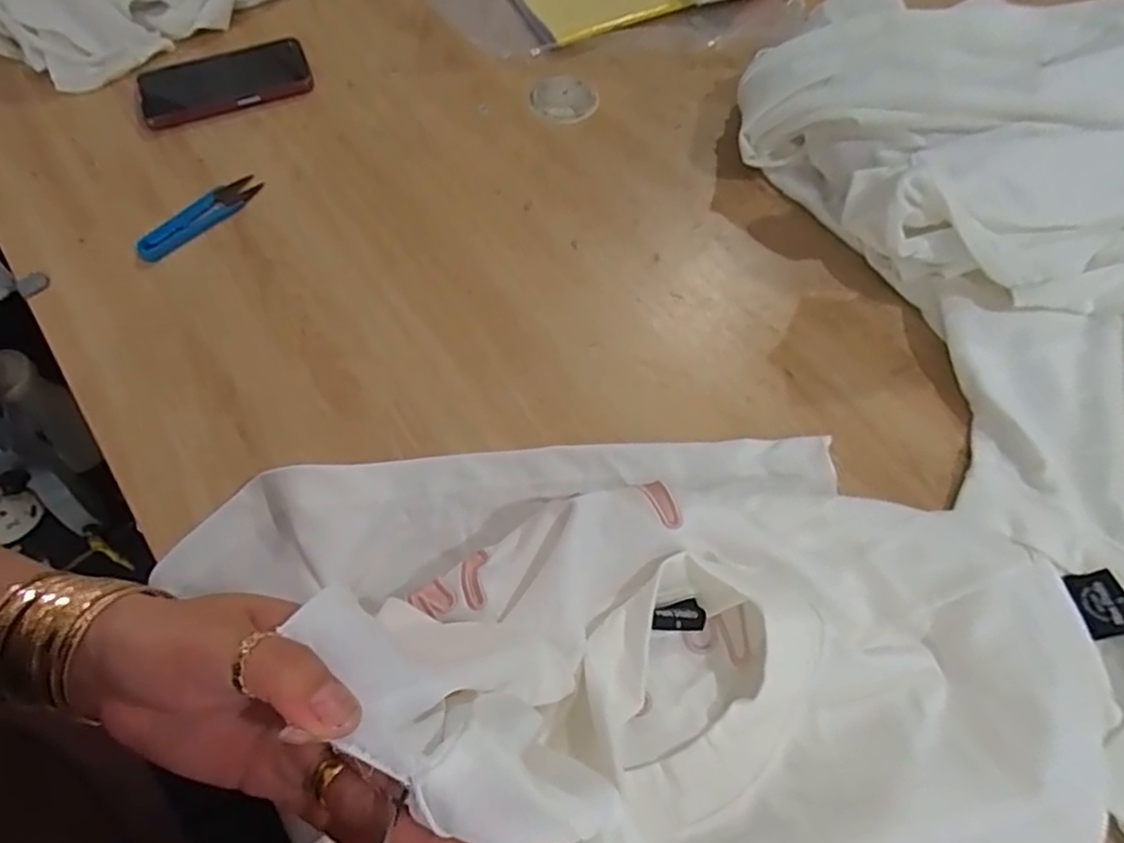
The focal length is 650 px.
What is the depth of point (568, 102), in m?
0.62
